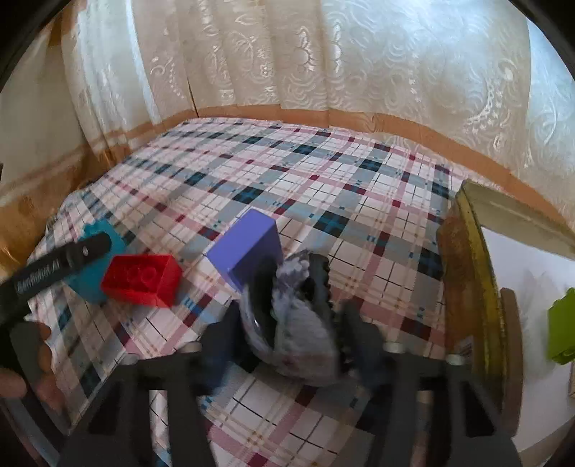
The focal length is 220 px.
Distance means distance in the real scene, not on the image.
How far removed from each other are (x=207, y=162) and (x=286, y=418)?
27.5 cm

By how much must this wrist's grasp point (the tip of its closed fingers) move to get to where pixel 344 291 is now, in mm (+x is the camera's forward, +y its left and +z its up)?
(4, -33, 9)

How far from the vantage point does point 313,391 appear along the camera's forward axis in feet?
0.317

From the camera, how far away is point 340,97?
24.6 centimetres

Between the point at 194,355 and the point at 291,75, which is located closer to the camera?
the point at 194,355

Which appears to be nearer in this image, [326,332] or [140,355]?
[326,332]

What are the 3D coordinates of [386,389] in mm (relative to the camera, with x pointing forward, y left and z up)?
(54, -30, -44)

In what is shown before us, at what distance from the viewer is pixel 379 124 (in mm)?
263

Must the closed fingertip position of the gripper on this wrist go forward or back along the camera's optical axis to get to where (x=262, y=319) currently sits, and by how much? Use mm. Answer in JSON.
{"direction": "back", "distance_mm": 36}

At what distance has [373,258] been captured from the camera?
14.7 centimetres

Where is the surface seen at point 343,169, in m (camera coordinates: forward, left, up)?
(0.221, -0.057, 0.084)

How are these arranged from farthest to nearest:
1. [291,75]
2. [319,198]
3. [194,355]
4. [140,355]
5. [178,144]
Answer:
[178,144] > [291,75] > [319,198] > [140,355] > [194,355]

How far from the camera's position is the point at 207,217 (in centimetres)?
18.6

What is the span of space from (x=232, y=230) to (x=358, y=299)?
8.5 centimetres

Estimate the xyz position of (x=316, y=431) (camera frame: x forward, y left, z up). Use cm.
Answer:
(8.2, -1.3, -9.2)

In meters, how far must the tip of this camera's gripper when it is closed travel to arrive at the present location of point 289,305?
0.037

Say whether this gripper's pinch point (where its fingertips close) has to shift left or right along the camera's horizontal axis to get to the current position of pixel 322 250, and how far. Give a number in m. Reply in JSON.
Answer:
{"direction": "right", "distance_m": 0.022}

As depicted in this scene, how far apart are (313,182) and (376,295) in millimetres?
126

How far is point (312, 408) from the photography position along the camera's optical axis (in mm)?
91

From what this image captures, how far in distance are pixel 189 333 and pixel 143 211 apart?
159 millimetres

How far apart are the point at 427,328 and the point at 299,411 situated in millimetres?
89

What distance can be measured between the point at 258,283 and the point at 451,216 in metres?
0.145

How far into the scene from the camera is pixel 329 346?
0.273ft

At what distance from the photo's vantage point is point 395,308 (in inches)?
4.83

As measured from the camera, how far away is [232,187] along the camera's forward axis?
0.692 feet

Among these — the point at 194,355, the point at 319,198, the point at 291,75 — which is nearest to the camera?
the point at 194,355
